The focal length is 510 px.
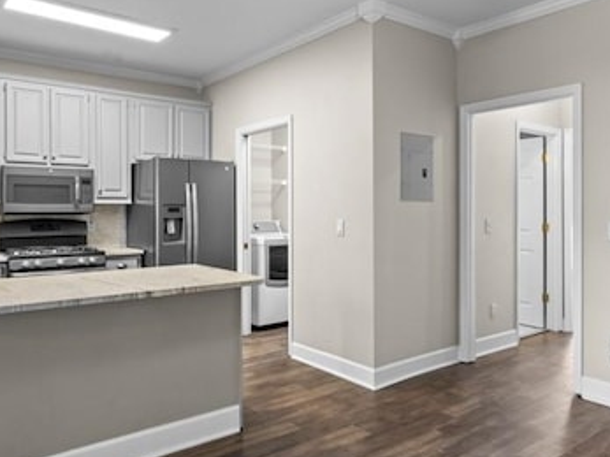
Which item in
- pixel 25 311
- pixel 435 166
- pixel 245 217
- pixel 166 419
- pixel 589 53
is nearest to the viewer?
pixel 25 311

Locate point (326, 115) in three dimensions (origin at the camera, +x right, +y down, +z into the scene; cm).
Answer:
(16, -89, 392)

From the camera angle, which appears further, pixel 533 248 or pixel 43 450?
pixel 533 248

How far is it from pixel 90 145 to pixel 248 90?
1583 millimetres

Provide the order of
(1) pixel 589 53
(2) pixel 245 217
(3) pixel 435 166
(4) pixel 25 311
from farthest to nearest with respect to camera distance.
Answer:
(2) pixel 245 217, (3) pixel 435 166, (1) pixel 589 53, (4) pixel 25 311

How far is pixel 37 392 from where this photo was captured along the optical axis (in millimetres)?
2244

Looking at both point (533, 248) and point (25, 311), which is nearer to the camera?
point (25, 311)

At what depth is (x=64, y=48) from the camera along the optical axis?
4.28m

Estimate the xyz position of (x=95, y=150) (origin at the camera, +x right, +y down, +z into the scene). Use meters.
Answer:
(-2.00, -0.75, 4.70)

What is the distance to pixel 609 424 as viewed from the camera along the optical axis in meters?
3.08

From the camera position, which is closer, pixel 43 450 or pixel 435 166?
pixel 43 450

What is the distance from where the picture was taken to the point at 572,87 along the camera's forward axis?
3439 millimetres

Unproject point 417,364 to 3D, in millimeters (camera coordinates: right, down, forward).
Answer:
(835, 1014, 3895)

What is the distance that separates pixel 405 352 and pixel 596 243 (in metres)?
1.48

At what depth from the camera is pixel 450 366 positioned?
4099mm

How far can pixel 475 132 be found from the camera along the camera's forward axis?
4.23 metres

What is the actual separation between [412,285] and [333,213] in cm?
80

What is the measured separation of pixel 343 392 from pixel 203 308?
4.29ft

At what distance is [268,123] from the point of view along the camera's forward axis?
14.8ft

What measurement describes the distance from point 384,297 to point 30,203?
311cm

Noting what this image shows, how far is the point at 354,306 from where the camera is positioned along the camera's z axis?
374 cm

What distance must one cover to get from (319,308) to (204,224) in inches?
56.9

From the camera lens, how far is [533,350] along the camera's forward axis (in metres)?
4.59
